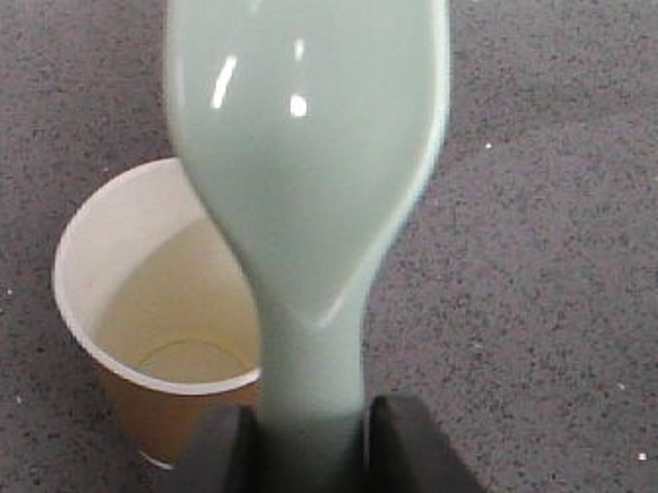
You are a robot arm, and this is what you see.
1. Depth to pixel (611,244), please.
49.6 centimeters, roughly.
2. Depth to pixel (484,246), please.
48.6 centimeters, roughly.
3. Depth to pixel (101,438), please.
41.2 centimeters, roughly.
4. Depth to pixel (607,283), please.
48.4 centimeters, roughly.
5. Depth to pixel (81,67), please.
51.2 centimeters, roughly.
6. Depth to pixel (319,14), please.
12.4 centimeters, roughly.
